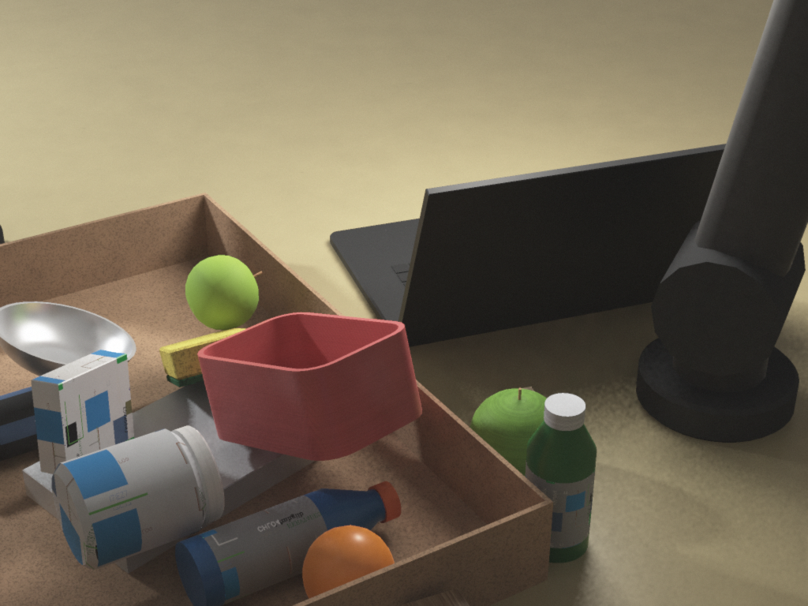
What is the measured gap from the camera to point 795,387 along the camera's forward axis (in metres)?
1.21

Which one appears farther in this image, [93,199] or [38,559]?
[93,199]

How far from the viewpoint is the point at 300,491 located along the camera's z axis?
1.13 metres

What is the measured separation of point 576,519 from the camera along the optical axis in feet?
3.41

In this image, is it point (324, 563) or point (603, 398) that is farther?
point (603, 398)

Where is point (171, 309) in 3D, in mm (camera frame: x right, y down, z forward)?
(-232, 7, 1375)

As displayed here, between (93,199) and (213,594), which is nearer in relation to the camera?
(213,594)

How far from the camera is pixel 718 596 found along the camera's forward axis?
3.368 feet

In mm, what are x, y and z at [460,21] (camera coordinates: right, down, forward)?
(87, -435, 2126)

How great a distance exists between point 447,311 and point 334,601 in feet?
1.40

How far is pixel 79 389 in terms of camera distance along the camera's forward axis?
106.6 cm

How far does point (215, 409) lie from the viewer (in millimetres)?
1099

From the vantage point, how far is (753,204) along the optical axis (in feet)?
3.61

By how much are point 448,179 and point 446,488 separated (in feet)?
1.94

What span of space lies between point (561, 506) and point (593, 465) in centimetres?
3.9

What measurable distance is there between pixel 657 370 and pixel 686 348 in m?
0.06

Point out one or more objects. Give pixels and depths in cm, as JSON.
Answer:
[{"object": "bottle", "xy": [564, 473], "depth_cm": 101.3}]

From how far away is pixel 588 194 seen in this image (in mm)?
1216
